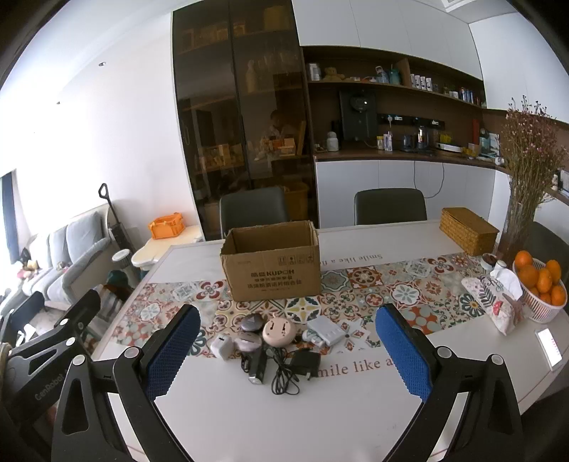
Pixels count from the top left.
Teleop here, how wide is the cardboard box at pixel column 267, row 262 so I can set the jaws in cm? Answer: 22.7
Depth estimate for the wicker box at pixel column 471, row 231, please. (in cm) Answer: 56.6
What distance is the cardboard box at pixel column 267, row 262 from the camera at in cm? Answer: 49.5
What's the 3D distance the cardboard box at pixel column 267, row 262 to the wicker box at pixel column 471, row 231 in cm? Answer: 69.6
